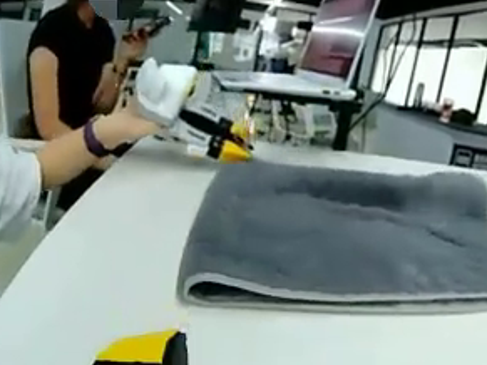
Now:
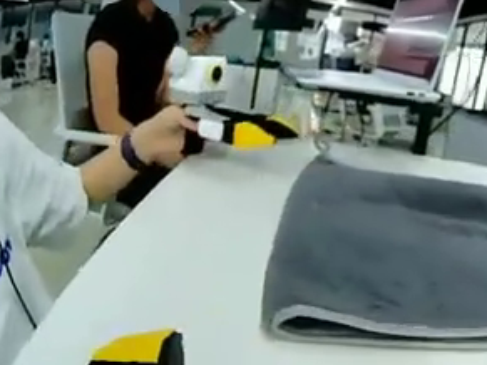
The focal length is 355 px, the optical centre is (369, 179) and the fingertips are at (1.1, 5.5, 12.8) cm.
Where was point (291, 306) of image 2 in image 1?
[197, 274]
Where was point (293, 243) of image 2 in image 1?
[208, 226]
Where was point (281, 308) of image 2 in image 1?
[190, 276]
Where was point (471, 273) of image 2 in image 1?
[367, 251]
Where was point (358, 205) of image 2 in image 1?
[271, 194]
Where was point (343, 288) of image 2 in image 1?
[246, 260]
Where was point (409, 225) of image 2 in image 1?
[316, 211]
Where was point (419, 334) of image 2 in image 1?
[311, 298]
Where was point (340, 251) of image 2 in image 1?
[248, 233]
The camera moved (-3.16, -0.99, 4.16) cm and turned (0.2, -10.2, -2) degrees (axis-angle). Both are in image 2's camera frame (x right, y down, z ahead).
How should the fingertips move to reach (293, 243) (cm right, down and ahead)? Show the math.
Match in image 1: (208, 226)
Lens distortion: too large to triangulate
Depth by eye ≈ 26.4 cm
Right of the camera ≈ -5.8 cm
Down from the camera ≈ 4.9 cm
From the fingertips = (right, down, depth) - fingertips = (-5.8, 4.9, 26.4) - (1.1, 5.5, 12.8) = (-6.9, -0.6, 13.6) cm
Would the fingertips close on that exact spot? no
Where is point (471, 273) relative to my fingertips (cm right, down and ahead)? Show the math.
Match in image 1: (367, 251)
Lens distortion: too large to triangulate
Depth by eye ≈ 28.2 cm
Right of the camera ≈ 8.5 cm
Down from the camera ≈ 7.9 cm
From the fingertips = (right, down, depth) - fingertips = (8.5, 7.9, 28.2) - (1.1, 5.5, 12.8) = (7.4, 2.4, 15.4) cm
Would the fingertips close on that exact spot? no
